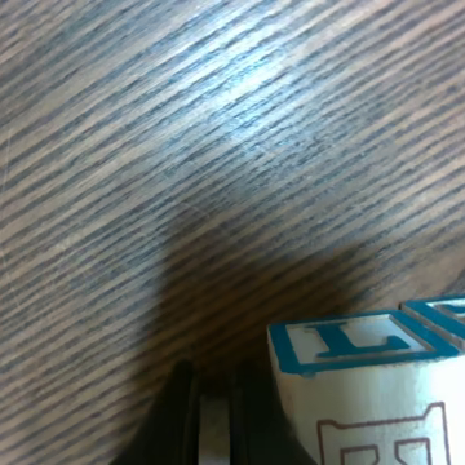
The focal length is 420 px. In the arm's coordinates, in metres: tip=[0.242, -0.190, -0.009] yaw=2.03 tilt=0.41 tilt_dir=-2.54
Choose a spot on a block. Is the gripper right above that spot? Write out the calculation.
Block: pixel (371, 375)
Going straight down, the gripper lands at: (207, 377)
Gap right in the picture ≈ 0.029 m
Gap up in the picture ≈ 0.011 m
Picture right, in the arm's axes = (cos(yaw), sin(yaw)) = (cos(2.03), sin(2.03)) = (-0.443, 0.896)
Picture up, in the arm's axes = (-sin(yaw), cos(yaw)) = (-0.896, -0.443)
Move = gap right × picture right + gap up × picture up = 0.029 × (-0.443, 0.896) + 0.011 × (-0.896, -0.443) = (-0.023, 0.021) m
Target = tip + move = (0.242, -0.190) + (-0.023, 0.021) = (0.219, -0.169) m
Length of the move = √((-0.023)² + 0.021²) = 0.031 m
Lined up (within 0.02 m)? 0.031 ≥ 0.02, so no
